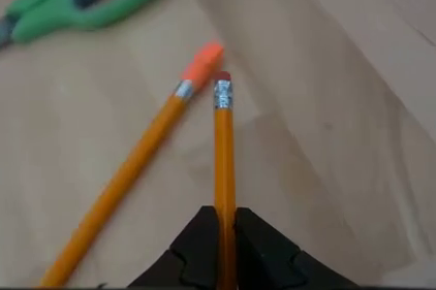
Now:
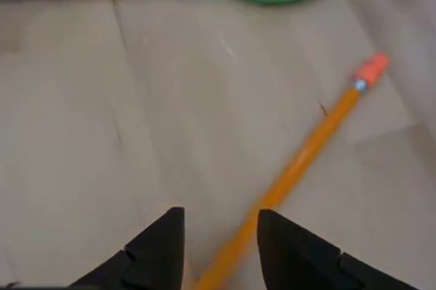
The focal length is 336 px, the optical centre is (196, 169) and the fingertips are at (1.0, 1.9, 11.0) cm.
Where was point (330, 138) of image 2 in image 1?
[156, 150]
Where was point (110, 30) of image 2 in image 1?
out of view
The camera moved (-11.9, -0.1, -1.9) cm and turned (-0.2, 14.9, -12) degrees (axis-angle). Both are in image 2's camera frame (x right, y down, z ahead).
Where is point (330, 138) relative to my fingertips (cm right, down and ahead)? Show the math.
Same point in image 1: (156, 150)
Lens distortion: small
Corrected for the turn = (156, 150) rotated by (0.2, -14.9, 12) degrees = (68, 130)
Disparity in x = 68 - 330 = -262 px
Pixels from centre = 68 - 196 = -128 px
Depth = (focal length × move right - pixels from centre × move ahead) / disparity = (336 × (-11.9) - (-128) × (-1.9)) / (-262) = (-3998.4 - 243.2) / (-262) = -4241.6 / (-262) = 16.2 cm
Right of the camera = (x - centre x) × depth / focal length = (330 - 196) × 16.2 / 336 = 6.5 cm
Down from the camera = (y - centre y) × depth / focal length = (138 - 169) × 16.2 / 336 = -1.5 cm
Offset = (right, down, depth) - fingertips = (6.5, -1.5, 16.2) - (1.0, 1.9, 11.0) = (5.5, -3.4, 5.2) cm
If I closed now, would that point be between the fingertips? no
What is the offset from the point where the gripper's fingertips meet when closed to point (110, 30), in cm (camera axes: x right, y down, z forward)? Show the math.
Same point in image 1: out of view, so can't triangulate
Depth ≈ 16.6 cm
Right of the camera = (x - centre x) × depth / focal length = (110 - 196) × 16.6 / 336 = -4.2 cm
Down from the camera = (y - centre y) × depth / focal length = (30 - 169) × 16.6 / 336 = -6.9 cm
Offset = (right, down, depth) - fingertips = (-4.2, -6.9, 16.6) - (1.0, 1.9, 11.0) = (-5.2, -8.8, 5.6) cm
If I closed now, would that point be between the fingertips? no
